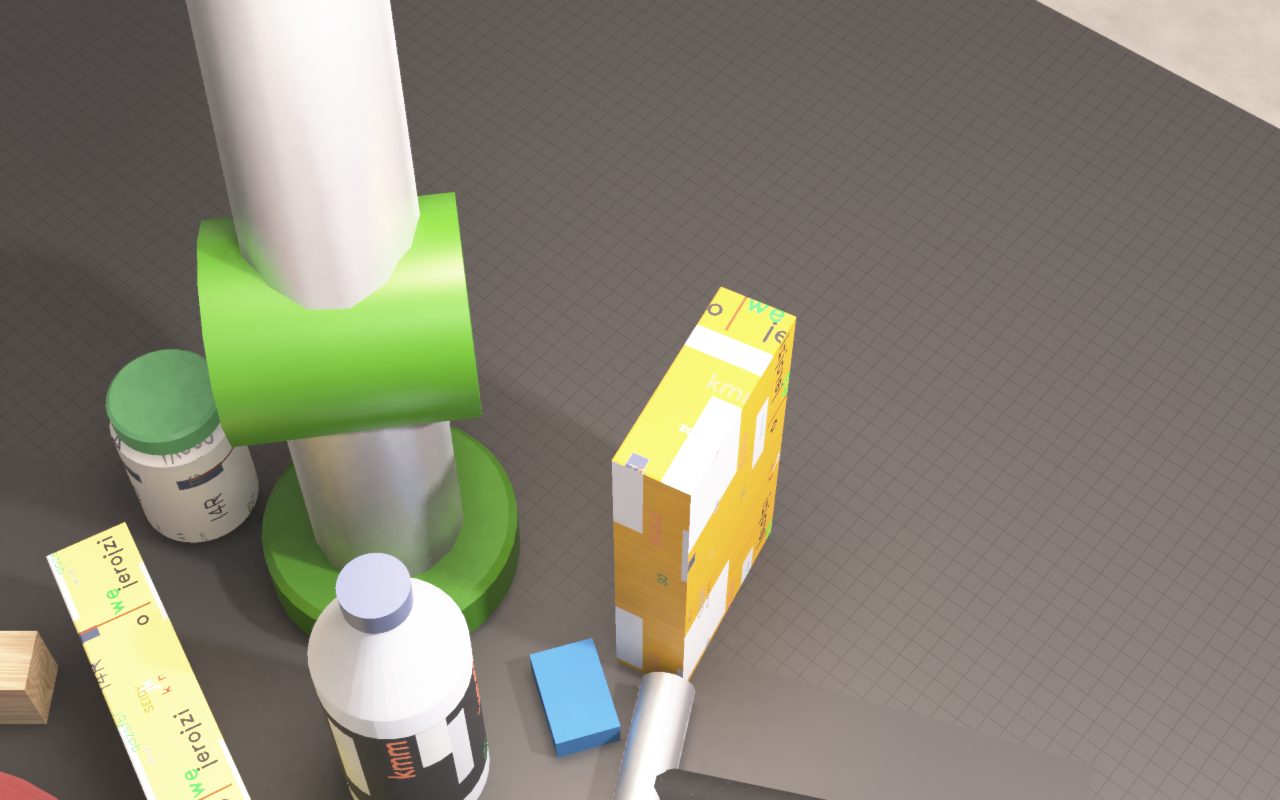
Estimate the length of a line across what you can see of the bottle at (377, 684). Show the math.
True size ≈ 6.6 cm
Edges: (317, 694), (474, 668)
Size in the image = √((474 - 317)² + (694 - 668)²) = 159 px
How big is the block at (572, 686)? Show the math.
True size ≈ 5.2 cm
Edges: (561, 647), (590, 748)
Size in the image = √((590 - 561)² + (748 - 647)²) = 105 px
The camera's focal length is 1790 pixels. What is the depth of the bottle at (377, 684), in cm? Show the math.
Distance = focal length · true size / size in the image = 1790 · 6.6 / 159 = 74.3 cm
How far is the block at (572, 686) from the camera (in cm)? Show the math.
Distance = focal length · true size / size in the image = 1790 · 5.2 / 105 = 88.6 cm
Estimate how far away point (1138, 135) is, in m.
1.10
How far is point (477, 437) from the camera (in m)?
0.97
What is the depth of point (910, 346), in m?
1.00
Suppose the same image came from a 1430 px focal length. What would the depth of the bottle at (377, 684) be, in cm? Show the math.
Distance = focal length · true size / size in the image = 1430 · 6.6 / 159 = 59.4 cm
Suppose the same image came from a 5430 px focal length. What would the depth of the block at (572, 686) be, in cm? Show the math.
Distance = focal length · true size / size in the image = 5430 · 5.2 / 105 = 268.9 cm
